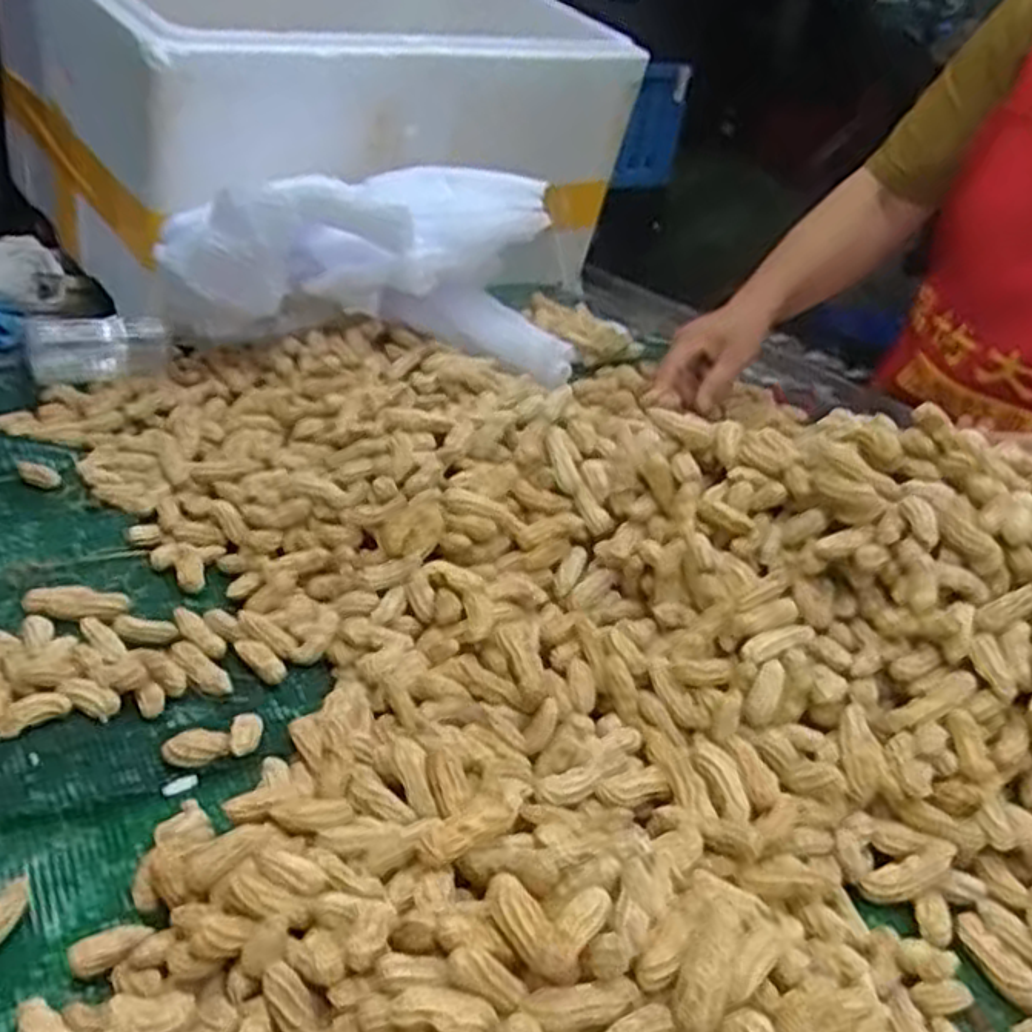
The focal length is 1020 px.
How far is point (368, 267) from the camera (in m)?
0.839
